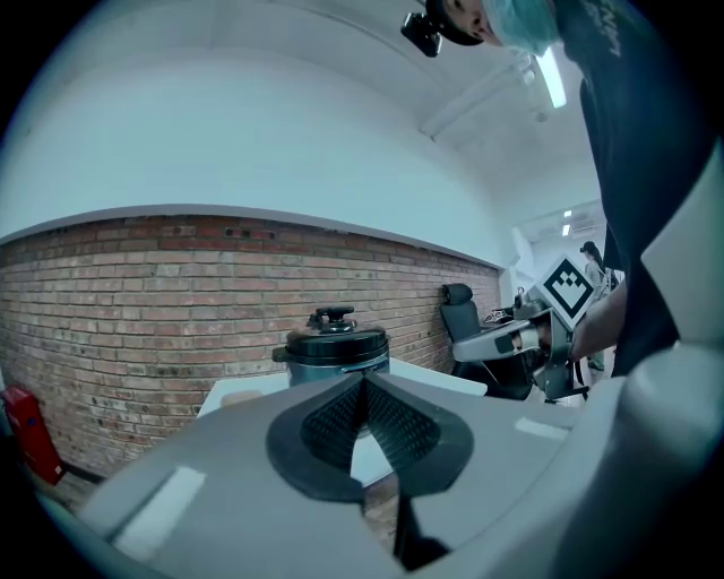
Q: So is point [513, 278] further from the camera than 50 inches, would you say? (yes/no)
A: Yes
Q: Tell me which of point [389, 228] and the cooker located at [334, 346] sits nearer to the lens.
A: The cooker located at [334, 346]
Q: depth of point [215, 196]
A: 49.0 centimeters
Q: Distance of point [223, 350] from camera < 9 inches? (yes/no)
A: No
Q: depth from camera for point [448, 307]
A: 120.0 centimeters
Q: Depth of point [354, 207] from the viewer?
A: 81.8 centimeters
